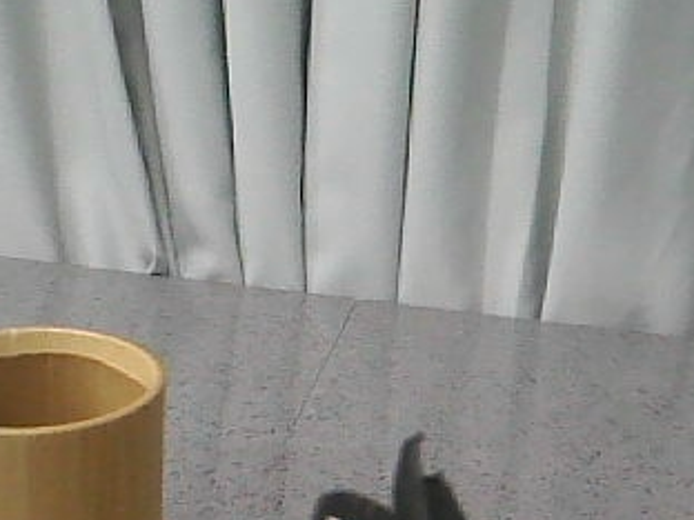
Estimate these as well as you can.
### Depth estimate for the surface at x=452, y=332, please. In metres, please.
Roughly 0.774 m.

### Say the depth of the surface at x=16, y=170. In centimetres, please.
I'd say 84.6 cm.

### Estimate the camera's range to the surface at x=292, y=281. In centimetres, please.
Roughly 83.6 cm.

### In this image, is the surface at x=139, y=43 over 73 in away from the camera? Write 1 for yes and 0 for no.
0

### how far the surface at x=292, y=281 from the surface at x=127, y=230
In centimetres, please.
About 13.3 cm apart.

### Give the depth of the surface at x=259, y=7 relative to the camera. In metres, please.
It's 0.777 m away.

